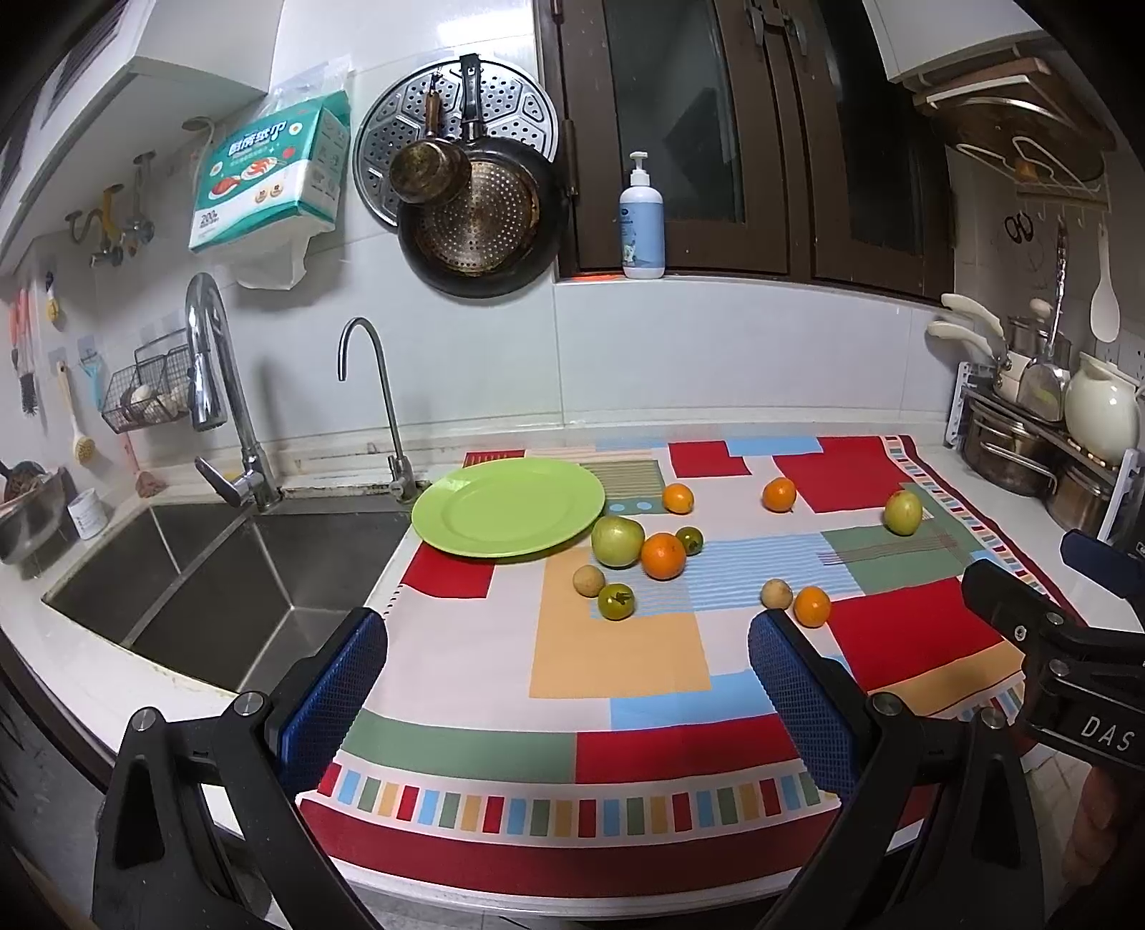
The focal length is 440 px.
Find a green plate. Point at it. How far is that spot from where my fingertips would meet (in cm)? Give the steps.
Where the fingertips would meet: at (566, 600), depth ≈ 13.1 cm
Green plate: at (502, 508), depth ≈ 51.3 cm
Forward = object depth - fingertip depth = 51.3 - 13.1 = 38.2 cm
Right of the fingertips ≈ -7.6 cm
Down from the fingertips ≈ -0.9 cm
Total distance = sqrt(forward^2 + right^2 + down^2) = sqrt(38.2^2 + (-7.6)^2 + (-0.9)^2) = 39.0 cm
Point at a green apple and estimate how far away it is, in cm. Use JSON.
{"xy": [904, 508], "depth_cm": 38.3}
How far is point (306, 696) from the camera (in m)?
0.068
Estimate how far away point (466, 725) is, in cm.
25.9
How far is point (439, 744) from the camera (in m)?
0.244
